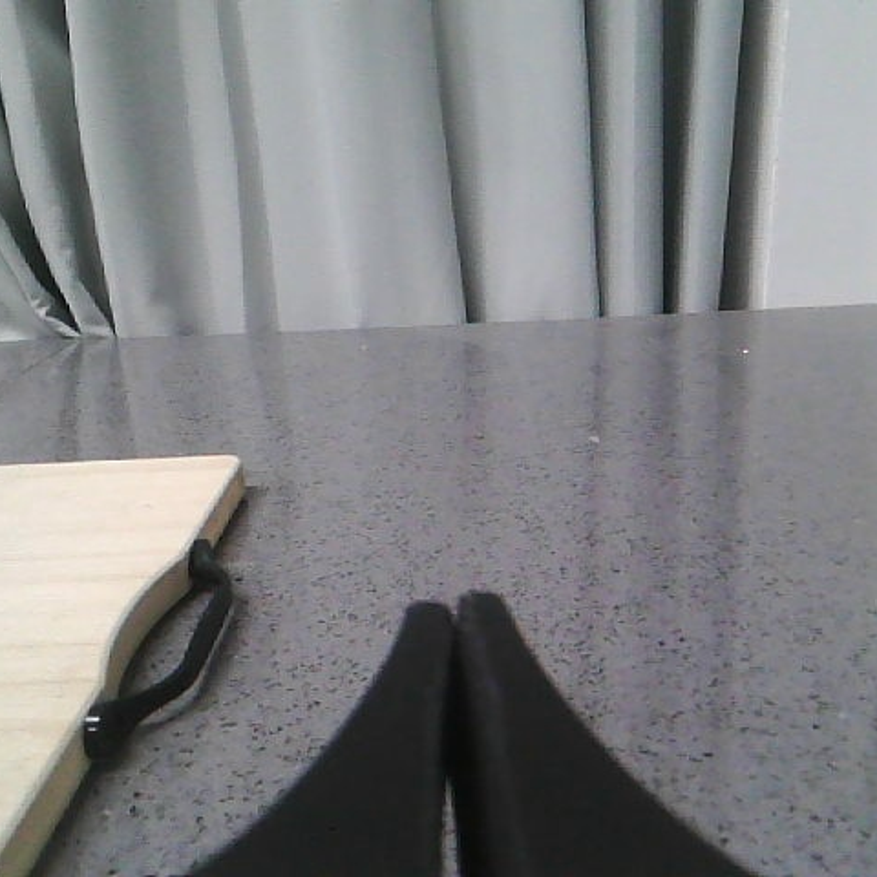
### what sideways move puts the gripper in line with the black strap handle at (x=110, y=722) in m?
It comes to 0.10m to the left.

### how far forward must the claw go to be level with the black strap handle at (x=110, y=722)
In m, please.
Close to 0.11m.

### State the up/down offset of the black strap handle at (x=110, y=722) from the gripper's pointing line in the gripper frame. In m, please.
The black strap handle at (x=110, y=722) is 0.10m down.

